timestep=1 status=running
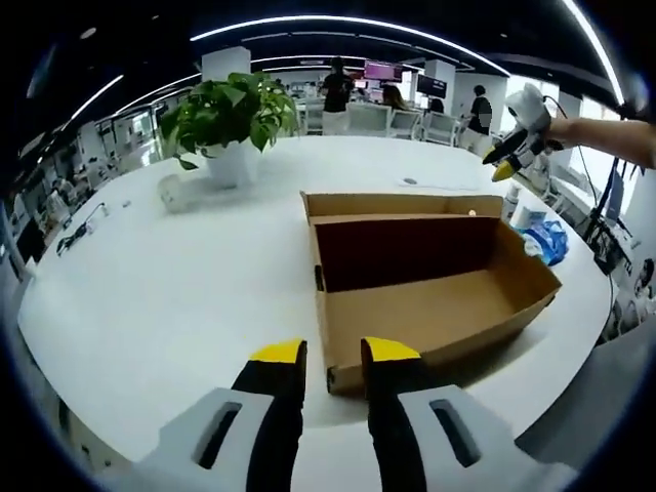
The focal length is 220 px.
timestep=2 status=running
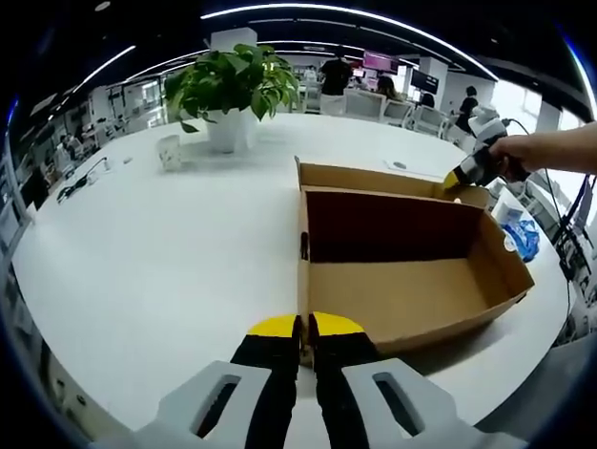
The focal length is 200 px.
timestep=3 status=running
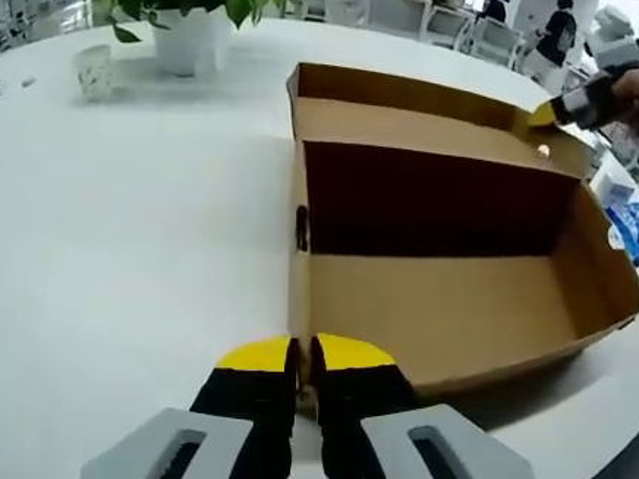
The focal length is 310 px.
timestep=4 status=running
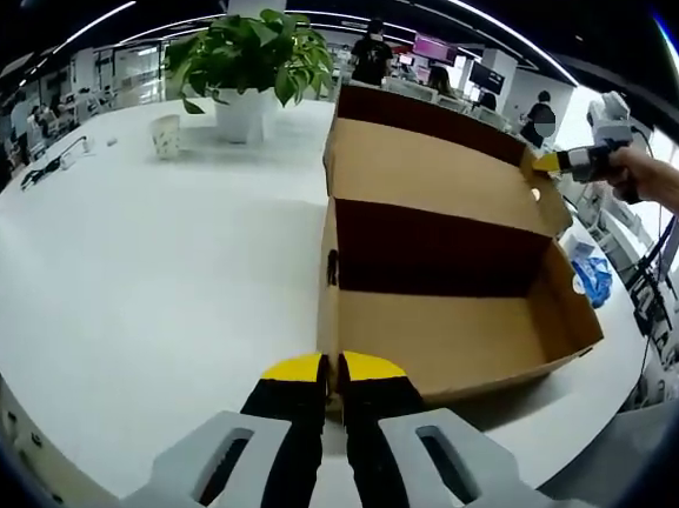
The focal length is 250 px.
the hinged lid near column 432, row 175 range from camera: 9.3 inches
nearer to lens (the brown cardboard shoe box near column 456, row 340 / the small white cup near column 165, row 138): the brown cardboard shoe box
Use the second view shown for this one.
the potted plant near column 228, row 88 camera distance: 13.6 inches
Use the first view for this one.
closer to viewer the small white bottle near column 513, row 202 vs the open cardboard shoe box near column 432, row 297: the open cardboard shoe box
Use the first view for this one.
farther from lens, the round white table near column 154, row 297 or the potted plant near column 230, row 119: the potted plant
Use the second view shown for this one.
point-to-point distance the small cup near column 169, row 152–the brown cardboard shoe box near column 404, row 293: 21.9 inches
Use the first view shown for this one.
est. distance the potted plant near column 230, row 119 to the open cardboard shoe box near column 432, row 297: 19.1 inches
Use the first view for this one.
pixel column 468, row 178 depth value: 24.9 inches
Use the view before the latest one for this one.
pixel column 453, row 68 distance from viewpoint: 28.2 inches
